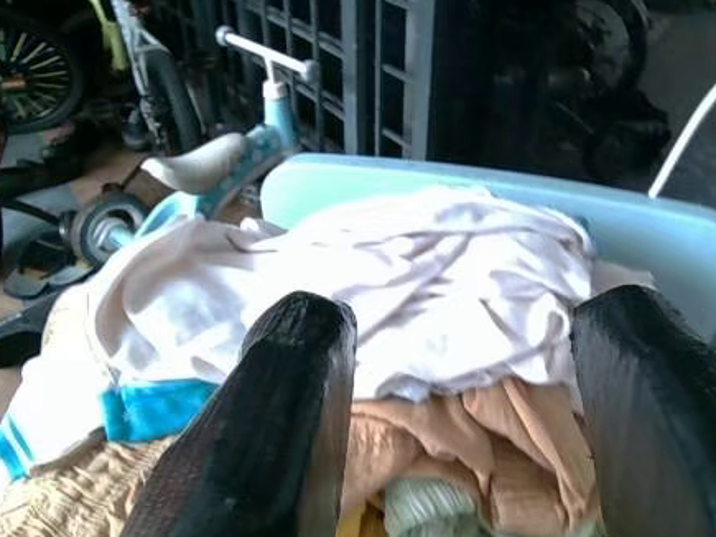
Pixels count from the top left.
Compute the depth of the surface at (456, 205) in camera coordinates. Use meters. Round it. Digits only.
0.37
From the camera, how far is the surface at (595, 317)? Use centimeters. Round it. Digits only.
9
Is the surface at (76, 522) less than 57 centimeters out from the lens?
Yes
